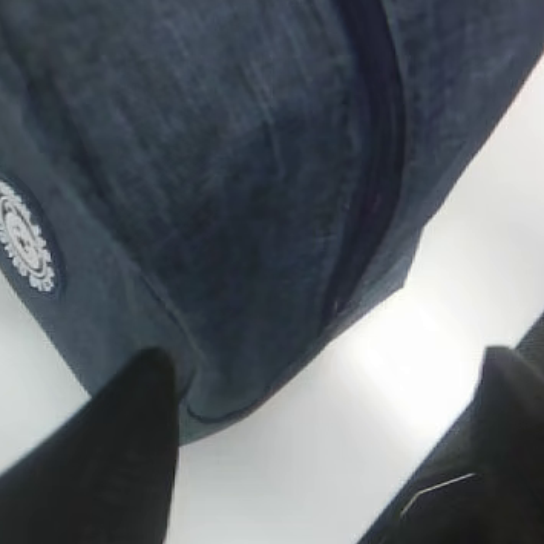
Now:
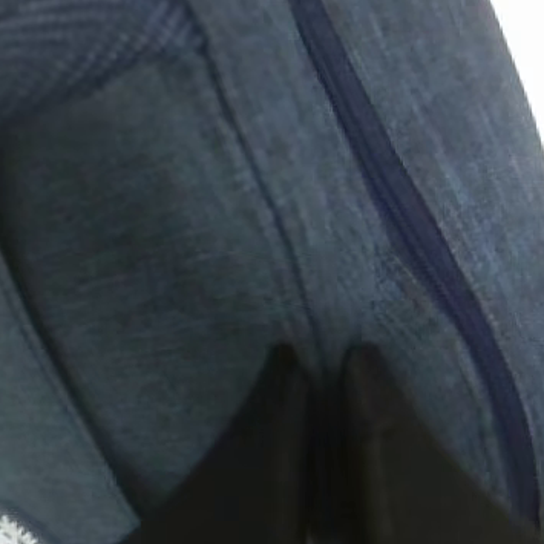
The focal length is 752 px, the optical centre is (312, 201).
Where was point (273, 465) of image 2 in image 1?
on the gripper
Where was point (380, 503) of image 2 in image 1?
on the gripper
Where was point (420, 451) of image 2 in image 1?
on the gripper
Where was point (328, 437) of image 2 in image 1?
on the gripper
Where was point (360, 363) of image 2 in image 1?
on the gripper
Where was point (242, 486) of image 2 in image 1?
on the gripper
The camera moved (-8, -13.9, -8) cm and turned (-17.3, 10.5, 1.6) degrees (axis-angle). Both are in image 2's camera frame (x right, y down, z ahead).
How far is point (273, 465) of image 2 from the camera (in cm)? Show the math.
Match in image 1: it moves with the camera, so can't triangulate
Depth ≈ 8.2 cm
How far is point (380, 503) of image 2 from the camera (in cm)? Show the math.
Match in image 1: it moves with the camera, so can't triangulate
Depth ≈ 7.5 cm
